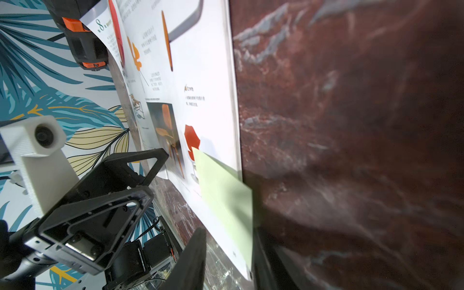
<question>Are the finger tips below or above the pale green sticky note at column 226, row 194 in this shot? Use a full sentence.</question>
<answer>In the shot, the finger tips are below the pale green sticky note at column 226, row 194.</answer>
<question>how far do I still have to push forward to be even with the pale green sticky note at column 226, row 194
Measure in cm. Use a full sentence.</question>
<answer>The remaining forward travel before the fingers are even with the pale green sticky note at column 226, row 194 is 2.4 centimetres.</answer>
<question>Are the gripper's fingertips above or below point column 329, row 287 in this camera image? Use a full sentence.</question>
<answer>The gripper's fingertips appear above point column 329, row 287 in the camera image.</answer>
